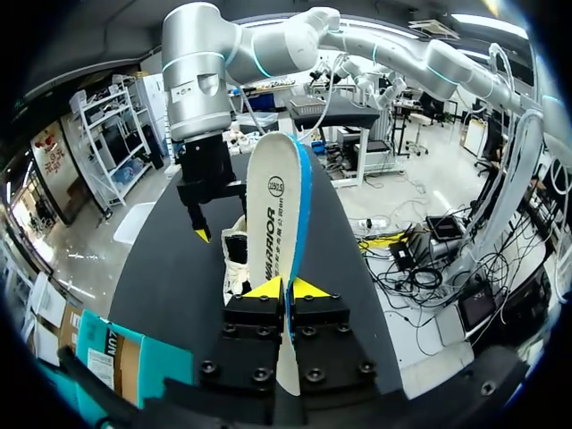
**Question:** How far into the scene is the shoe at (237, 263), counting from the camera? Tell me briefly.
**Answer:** Approximately 316 mm.

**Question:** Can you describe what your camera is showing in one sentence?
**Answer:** My gripper is holding up a white and blue insole above a dark table with a white shoe on it, with another robot arm opposite and a cluttered lab in the background.

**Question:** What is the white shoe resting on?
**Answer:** The white shoe is on the dark tabletop.

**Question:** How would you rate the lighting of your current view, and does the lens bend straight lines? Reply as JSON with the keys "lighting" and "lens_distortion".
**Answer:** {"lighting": "bright indoor lighting", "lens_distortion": true}

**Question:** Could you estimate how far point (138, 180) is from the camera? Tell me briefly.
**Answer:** Approximately 2742 mm.

